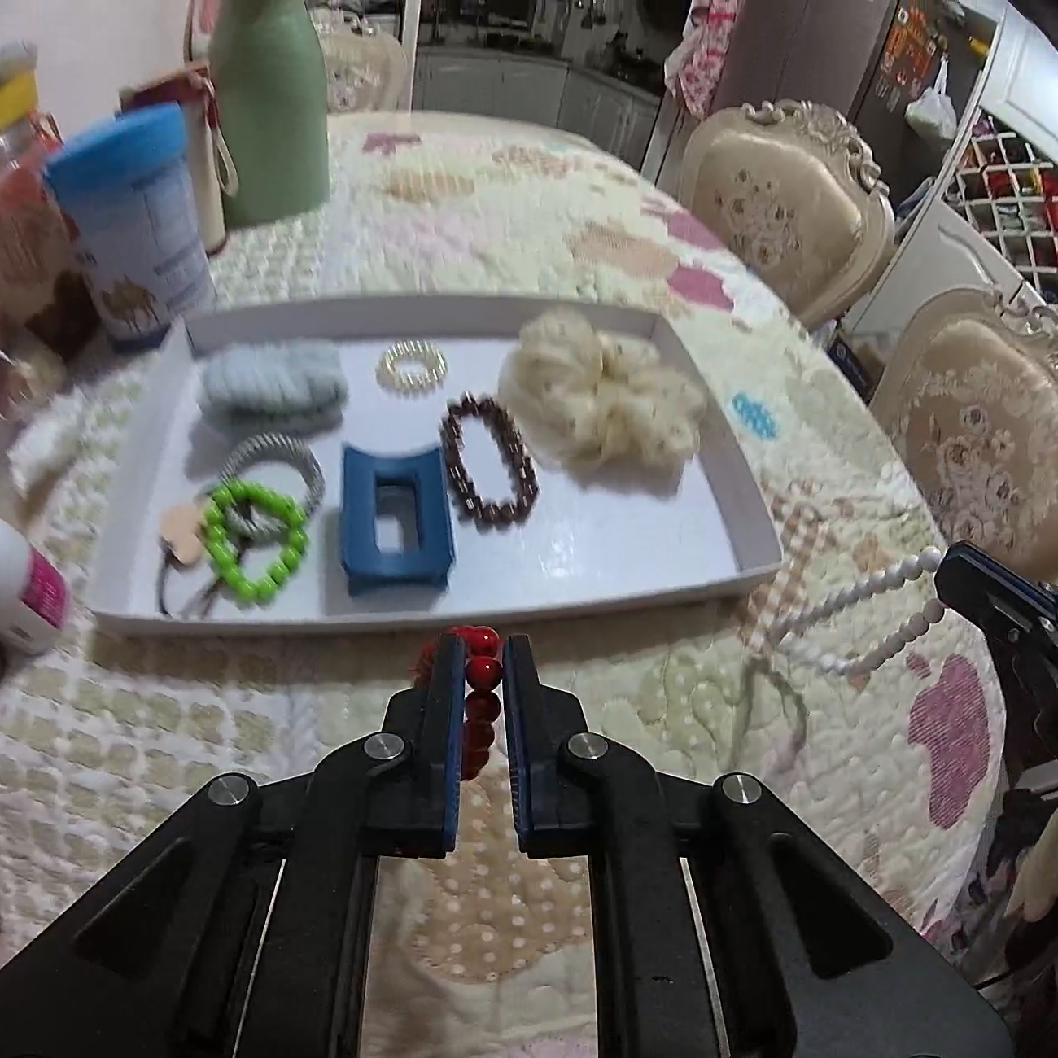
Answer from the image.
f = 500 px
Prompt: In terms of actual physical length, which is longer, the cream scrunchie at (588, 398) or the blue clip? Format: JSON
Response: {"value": "cream scrunchie"}

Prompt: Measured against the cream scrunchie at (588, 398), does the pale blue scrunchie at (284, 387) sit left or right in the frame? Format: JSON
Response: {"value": "left"}

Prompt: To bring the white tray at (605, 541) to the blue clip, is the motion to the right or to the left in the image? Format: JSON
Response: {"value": "left"}

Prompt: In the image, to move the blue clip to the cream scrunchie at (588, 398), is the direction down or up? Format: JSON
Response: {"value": "up"}

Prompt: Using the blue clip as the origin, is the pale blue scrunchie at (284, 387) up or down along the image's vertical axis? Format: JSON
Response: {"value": "up"}

